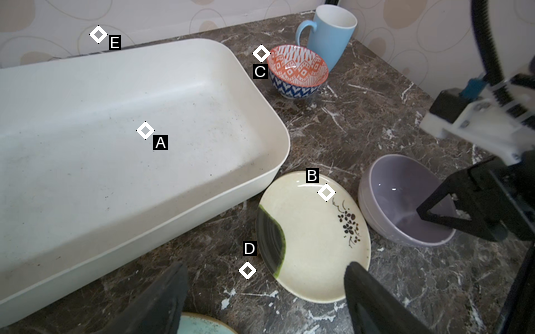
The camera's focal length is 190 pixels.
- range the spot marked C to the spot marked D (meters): 0.432
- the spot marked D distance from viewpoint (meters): 0.229
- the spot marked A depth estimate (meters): 0.298
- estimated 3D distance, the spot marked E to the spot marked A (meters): 0.246
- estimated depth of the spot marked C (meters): 0.451
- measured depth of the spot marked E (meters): 0.370
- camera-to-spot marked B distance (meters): 0.278
